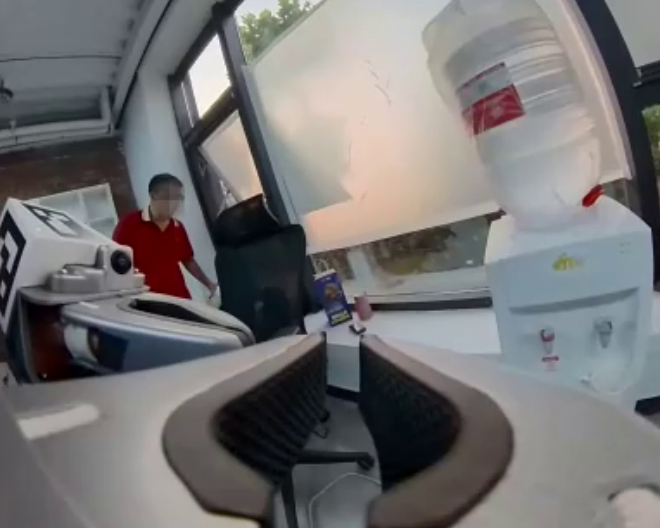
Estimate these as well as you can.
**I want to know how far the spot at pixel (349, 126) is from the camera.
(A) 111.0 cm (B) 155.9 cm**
(A)

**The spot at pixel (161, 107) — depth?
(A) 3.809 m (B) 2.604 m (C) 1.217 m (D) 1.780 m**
(D)

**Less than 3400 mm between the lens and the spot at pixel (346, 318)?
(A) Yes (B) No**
(A)

